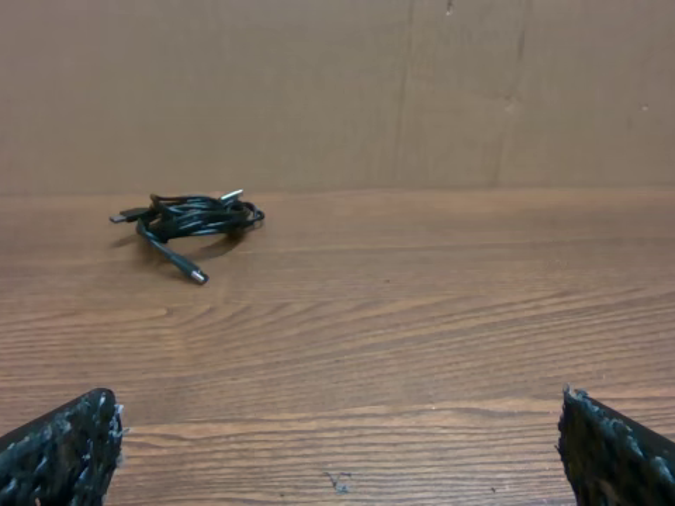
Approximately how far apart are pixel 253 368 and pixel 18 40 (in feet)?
1.51

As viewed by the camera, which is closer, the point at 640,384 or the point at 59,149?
the point at 640,384

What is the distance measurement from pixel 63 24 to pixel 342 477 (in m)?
0.54

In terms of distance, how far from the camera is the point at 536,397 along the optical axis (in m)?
0.31

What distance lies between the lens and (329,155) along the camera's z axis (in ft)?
1.96

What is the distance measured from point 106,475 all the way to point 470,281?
0.39 meters

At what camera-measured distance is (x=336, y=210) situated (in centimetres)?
56.6

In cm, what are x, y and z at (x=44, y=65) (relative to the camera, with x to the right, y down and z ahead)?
(-33.0, -21.1, 51.6)

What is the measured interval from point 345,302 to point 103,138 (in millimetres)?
379

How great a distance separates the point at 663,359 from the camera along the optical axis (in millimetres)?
348

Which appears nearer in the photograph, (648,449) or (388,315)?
(648,449)

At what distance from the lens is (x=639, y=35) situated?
0.56 metres

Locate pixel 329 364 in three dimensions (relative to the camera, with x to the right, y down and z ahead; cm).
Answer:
(-0.6, 8.2, 33.8)

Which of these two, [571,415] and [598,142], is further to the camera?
[598,142]

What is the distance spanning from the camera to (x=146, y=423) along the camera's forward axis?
28.9 centimetres

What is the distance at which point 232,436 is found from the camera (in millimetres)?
283

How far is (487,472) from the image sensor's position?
0.26m

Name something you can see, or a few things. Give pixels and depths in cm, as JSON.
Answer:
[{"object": "cardboard wall", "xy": [457, 85], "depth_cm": 57.1}]
